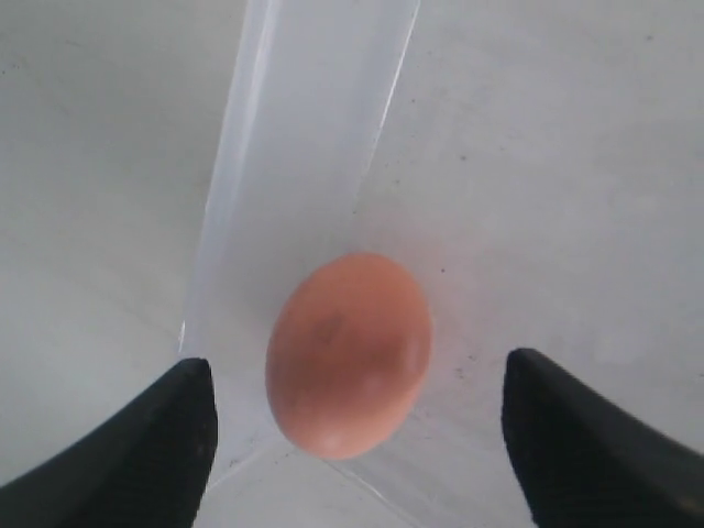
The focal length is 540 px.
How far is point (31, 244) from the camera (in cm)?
26.0
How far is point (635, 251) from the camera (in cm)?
13.4
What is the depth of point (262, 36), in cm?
17.7
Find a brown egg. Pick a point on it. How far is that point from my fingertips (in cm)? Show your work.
Where the fingertips would meet: at (356, 395), depth: about 12.0 cm
Brown egg: at (348, 354), depth: about 13.0 cm
Forward = object depth - fingertip depth = 13.0 - 12.0 = 1.0 cm
Right of the fingertips: about -0.2 cm
Down from the fingertips: about -0.7 cm
Distance = sqrt(forward^2 + right^2 + down^2) = sqrt(1.0^2 + (-0.2)^2 + (-0.7)^2) = 1.2 cm
